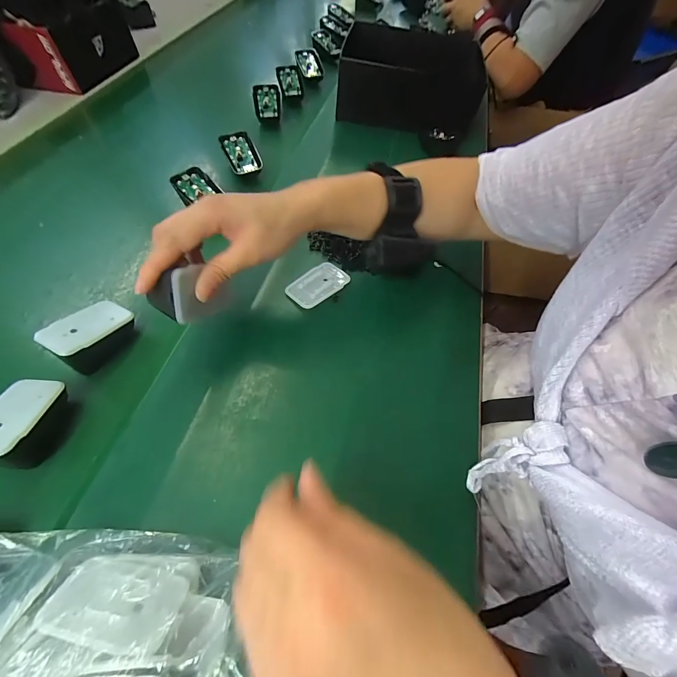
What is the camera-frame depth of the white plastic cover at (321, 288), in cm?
37.2
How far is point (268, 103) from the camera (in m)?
0.552
